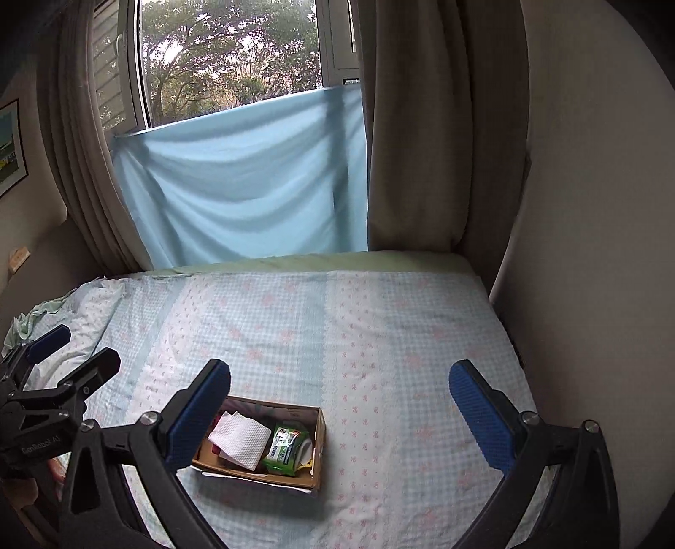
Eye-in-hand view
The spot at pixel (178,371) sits 65.2 centimetres from the camera.
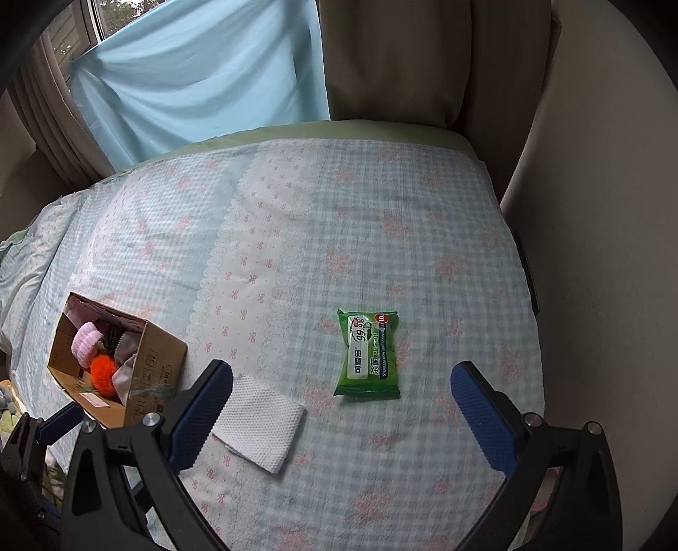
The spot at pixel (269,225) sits 44.7 centimetres from the camera.
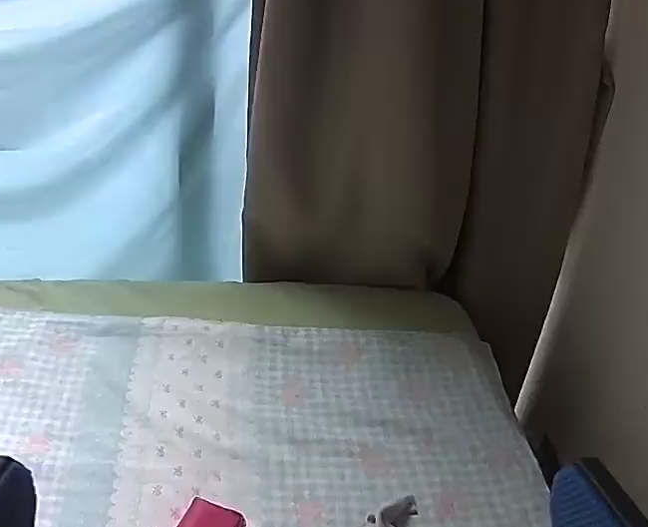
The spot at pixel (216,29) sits 107.4 centimetres from the camera.
